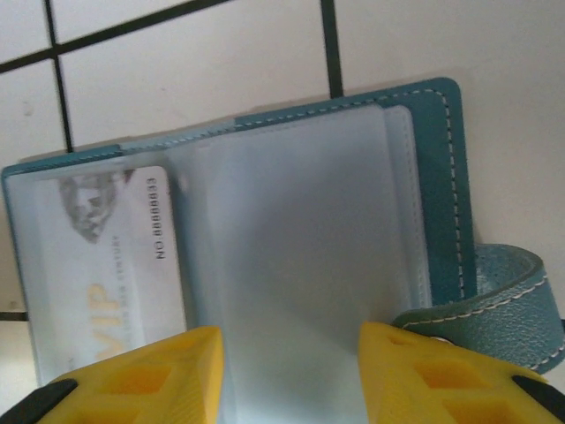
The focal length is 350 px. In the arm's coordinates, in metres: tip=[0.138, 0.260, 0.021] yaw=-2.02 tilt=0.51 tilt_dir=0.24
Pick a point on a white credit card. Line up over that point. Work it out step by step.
White credit card: at (107, 243)
Going straight down, the gripper lands at: (295, 336)
Gap right in the image ≈ -0.062 m
Gap up in the image ≈ 0.025 m
Image right, in the arm's axes = (cos(yaw), sin(yaw)) = (cos(-2.02), sin(-2.02)) = (-0.434, -0.901)
Image up, in the arm's axes = (-sin(yaw), cos(yaw)) = (0.901, -0.434)
Move = gap right × image right + gap up × image up = -0.062 × (-0.434, -0.901) + 0.025 × (0.901, -0.434) = (0.049, 0.045) m
New position = tip + move = (0.138, 0.260) + (0.049, 0.045) = (0.187, 0.305) m
Distance to move = √(0.049² + 0.045²) = 0.067 m
Lined up before moving (within 0.02 m)? 0.067 ≥ 0.02, so no
